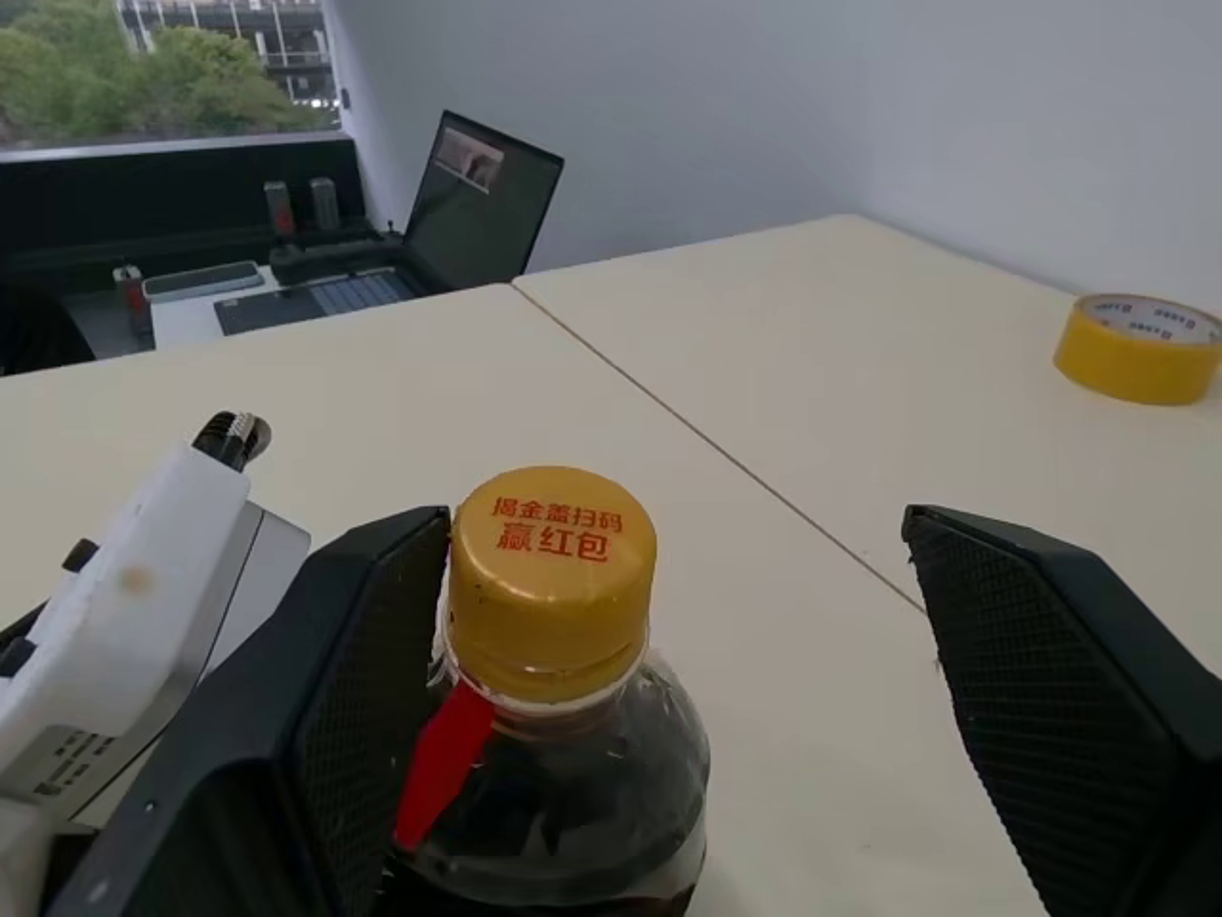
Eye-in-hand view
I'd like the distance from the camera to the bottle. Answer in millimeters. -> 106
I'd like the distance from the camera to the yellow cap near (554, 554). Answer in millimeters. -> 92
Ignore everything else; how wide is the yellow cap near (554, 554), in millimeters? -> 24
